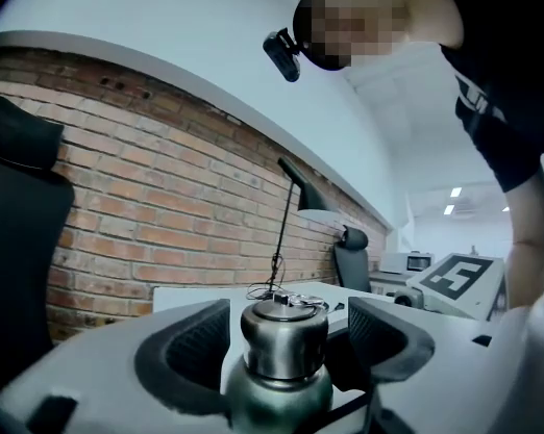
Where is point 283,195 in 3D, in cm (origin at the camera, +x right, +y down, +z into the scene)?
(6.2, -11.6, 81.9)

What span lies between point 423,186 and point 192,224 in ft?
10.085

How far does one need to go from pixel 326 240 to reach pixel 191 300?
888mm

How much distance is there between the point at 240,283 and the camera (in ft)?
2.041

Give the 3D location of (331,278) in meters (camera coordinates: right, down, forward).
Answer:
(0.438, 0.459, 1.053)

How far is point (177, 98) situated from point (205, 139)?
218 millimetres

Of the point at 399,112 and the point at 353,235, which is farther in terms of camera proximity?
the point at 399,112

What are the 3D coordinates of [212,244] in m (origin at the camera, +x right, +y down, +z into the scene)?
(-0.225, 0.099, 0.570)

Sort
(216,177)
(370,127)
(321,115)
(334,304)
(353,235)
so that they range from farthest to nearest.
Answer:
(370,127) > (353,235) > (321,115) > (216,177) > (334,304)

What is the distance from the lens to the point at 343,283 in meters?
0.872

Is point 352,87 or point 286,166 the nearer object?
point 286,166

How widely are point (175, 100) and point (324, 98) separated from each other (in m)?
0.939

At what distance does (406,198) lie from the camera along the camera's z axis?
6.699 feet

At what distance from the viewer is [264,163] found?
2.470 feet

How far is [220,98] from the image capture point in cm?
52.4

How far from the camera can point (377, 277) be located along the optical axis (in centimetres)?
117.5

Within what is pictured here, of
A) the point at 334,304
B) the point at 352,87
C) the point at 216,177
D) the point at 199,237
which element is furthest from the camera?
the point at 352,87

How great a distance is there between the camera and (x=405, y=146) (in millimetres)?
2120

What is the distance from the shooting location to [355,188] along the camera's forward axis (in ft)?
3.561

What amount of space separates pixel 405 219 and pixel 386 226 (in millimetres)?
389

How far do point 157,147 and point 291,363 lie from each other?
0.661m

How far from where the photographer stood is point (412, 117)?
1636 mm

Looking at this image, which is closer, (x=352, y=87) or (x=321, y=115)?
(x=321, y=115)
